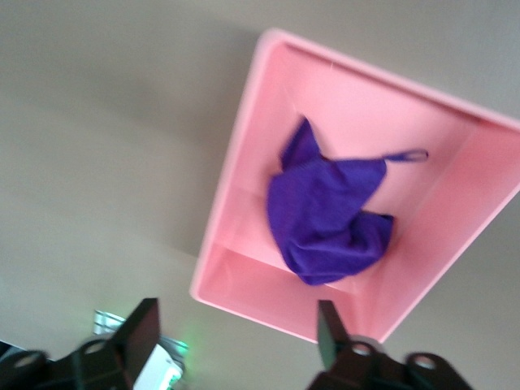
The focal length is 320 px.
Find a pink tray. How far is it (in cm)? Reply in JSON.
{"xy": [366, 111], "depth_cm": 34.7}
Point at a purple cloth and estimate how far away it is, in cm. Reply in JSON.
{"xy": [327, 239], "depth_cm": 40.2}
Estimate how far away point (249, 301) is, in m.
0.42
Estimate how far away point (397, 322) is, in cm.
36.3
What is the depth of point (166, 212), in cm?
46.6
